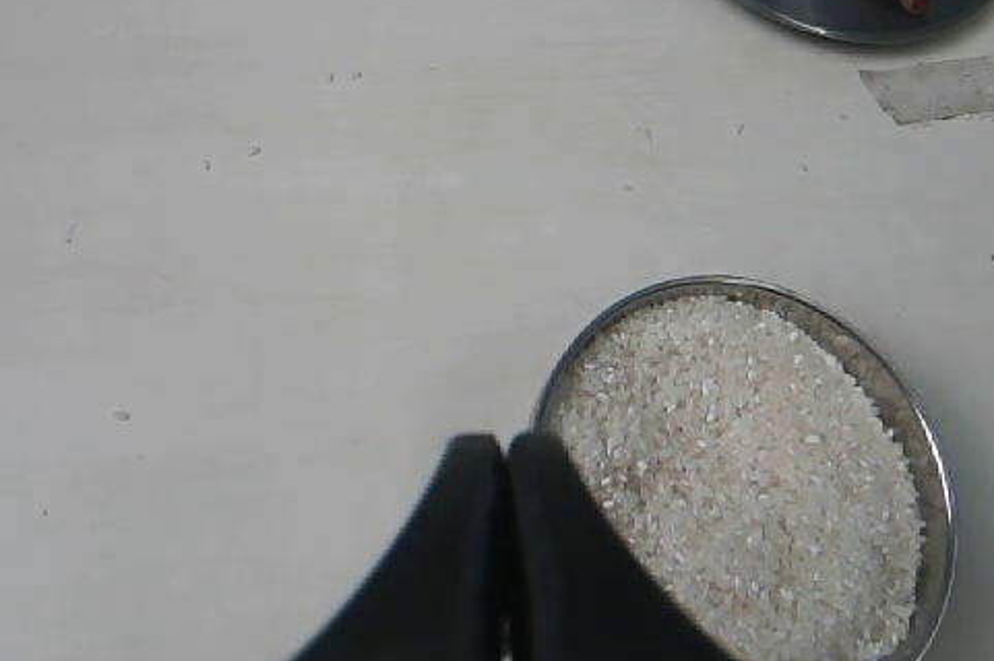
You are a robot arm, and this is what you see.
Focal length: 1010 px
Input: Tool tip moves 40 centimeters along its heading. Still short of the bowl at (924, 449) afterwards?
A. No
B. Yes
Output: A
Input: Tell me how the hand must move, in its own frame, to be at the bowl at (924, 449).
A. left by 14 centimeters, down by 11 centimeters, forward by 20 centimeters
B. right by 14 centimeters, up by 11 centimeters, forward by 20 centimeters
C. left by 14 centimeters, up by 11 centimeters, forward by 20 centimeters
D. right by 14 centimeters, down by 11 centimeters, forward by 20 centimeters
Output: D
